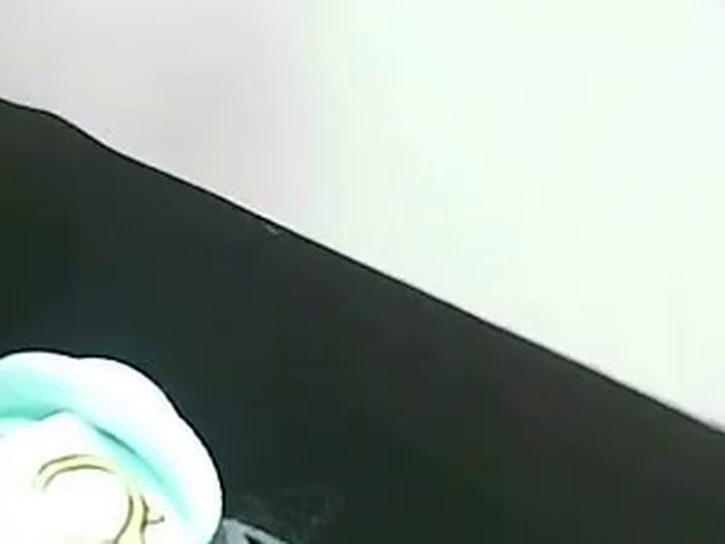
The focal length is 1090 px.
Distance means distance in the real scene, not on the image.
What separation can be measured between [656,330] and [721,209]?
73mm

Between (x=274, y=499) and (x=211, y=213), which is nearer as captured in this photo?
(x=274, y=499)

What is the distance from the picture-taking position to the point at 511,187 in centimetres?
52.3

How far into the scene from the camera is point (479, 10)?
47.4cm

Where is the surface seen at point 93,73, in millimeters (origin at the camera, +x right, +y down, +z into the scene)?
(-139, -102, 565)

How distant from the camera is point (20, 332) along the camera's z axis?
1.603ft

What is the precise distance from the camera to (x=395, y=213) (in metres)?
0.550

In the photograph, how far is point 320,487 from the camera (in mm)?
467

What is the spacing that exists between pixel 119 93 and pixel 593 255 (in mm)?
252

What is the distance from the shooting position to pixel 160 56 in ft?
1.761

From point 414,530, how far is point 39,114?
31.2cm

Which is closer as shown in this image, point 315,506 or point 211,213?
point 315,506

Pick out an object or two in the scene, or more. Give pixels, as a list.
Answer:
- teal looped pull cord (134,417)

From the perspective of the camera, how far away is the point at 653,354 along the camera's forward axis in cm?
56.4

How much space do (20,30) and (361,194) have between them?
0.198 m

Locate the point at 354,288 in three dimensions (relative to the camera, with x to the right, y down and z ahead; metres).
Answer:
(-0.004, 0.009, 0.558)

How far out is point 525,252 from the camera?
1.791 feet
